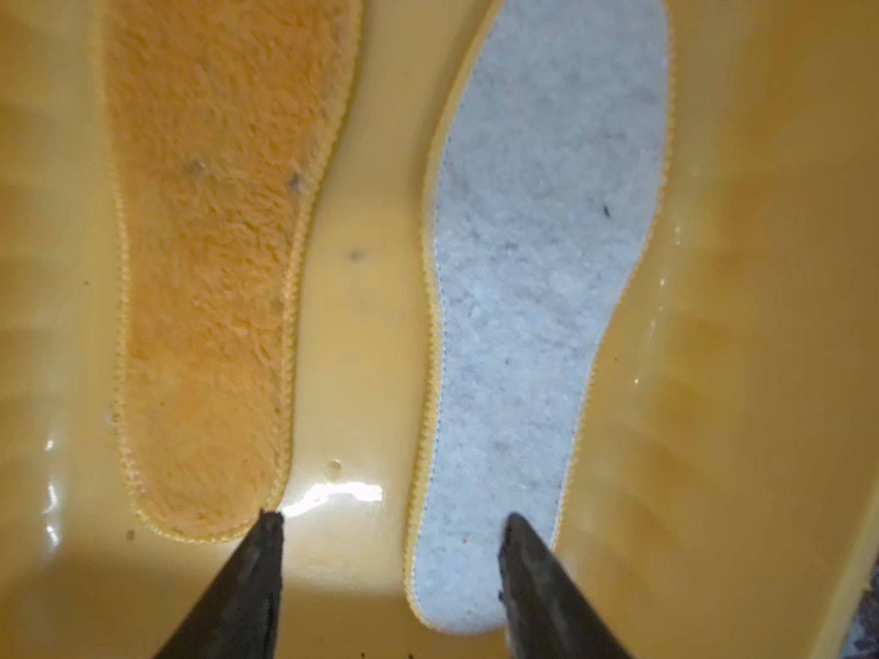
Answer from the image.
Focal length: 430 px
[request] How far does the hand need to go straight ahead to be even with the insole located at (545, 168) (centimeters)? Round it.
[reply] The insole located at (545, 168) lies ahead of the gripper tips, along the gripper axis, by 8 centimeters.
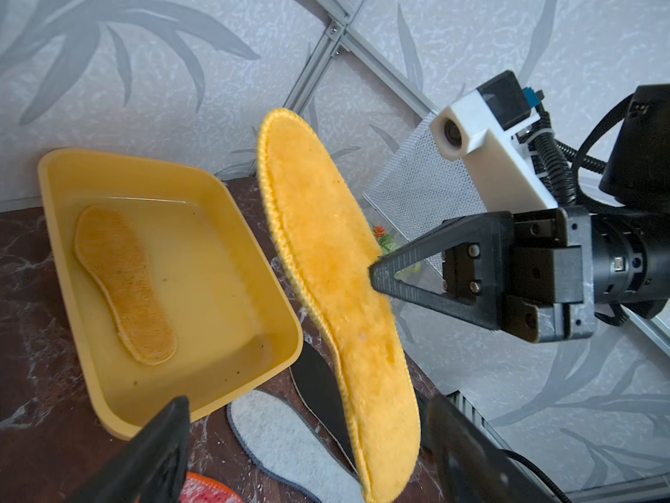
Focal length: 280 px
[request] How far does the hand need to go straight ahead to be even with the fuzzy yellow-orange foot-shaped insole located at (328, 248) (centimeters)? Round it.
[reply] The fuzzy yellow-orange foot-shaped insole located at (328, 248) lies ahead of the gripper tips, along the gripper axis, by 8 centimeters.
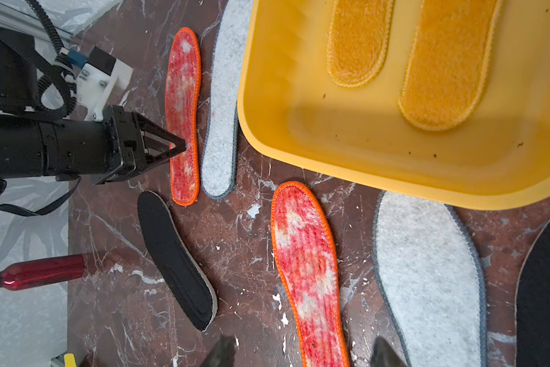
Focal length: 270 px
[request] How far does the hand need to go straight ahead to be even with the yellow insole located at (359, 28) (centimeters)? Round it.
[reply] The yellow insole located at (359, 28) lies ahead of the gripper tips, along the gripper axis, by 23 centimeters.
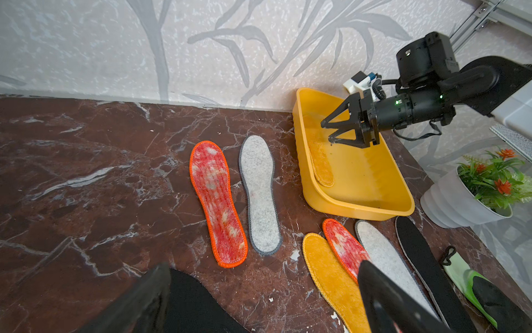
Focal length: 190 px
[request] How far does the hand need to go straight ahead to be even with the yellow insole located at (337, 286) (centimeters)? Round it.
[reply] The yellow insole located at (337, 286) lies ahead of the gripper tips, along the gripper axis, by 13 centimeters.
